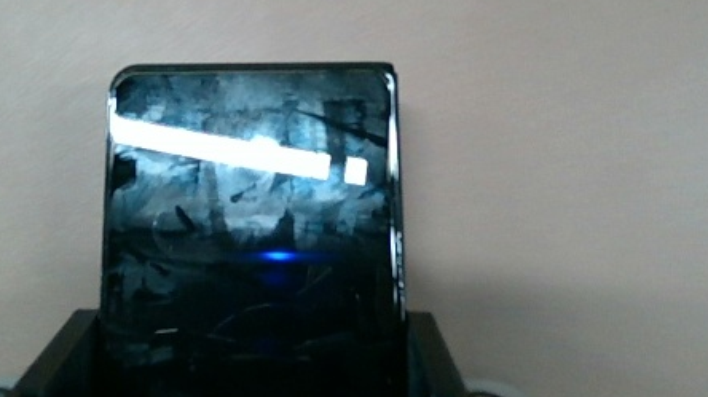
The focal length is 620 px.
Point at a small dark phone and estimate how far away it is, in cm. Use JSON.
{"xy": [254, 289], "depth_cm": 14.7}
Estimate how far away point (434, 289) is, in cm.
18.4
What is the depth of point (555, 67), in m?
0.192
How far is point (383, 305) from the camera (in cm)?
14.5
